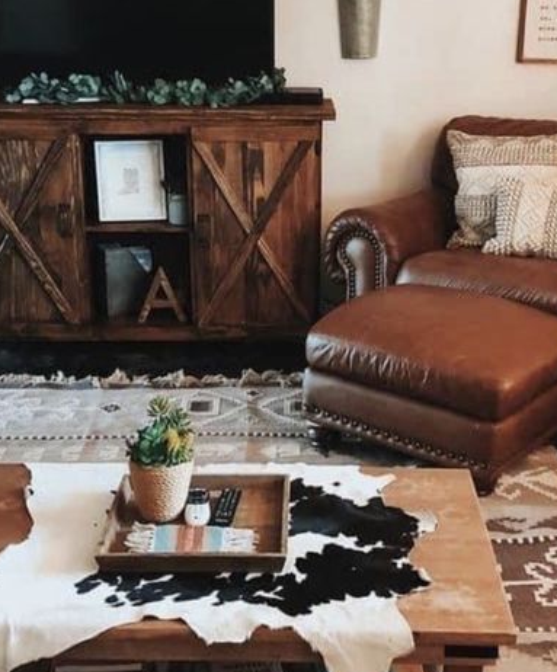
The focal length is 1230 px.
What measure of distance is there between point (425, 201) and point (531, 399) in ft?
4.43

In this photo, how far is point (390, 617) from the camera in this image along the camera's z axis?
2.16m

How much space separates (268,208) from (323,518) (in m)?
2.45

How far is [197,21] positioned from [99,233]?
0.91 metres

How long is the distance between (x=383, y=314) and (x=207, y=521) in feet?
4.98

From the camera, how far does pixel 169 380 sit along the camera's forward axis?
463cm

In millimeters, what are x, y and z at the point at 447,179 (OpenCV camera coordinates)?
(673, -620, 4969)

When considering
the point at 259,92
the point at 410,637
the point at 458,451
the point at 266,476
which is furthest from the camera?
the point at 259,92

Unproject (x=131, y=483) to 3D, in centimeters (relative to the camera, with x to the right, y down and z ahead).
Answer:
(-29, 30, 246)

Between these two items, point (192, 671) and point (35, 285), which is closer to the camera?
point (192, 671)

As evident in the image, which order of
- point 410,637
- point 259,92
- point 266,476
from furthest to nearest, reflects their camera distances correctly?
point 259,92
point 266,476
point 410,637

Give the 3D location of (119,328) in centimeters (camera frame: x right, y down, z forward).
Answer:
(-63, -3, 496)

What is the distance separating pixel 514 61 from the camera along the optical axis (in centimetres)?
514

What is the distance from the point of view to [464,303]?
3.94 meters

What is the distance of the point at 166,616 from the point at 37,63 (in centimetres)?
328

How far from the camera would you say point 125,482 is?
259 cm

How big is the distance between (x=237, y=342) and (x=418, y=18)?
4.93 ft

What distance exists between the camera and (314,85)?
516 centimetres

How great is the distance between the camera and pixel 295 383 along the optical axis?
4605 mm

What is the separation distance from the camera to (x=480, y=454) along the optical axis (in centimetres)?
353

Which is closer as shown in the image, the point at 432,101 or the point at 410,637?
the point at 410,637

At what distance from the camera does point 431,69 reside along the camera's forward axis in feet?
16.9

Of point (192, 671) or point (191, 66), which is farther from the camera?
point (191, 66)
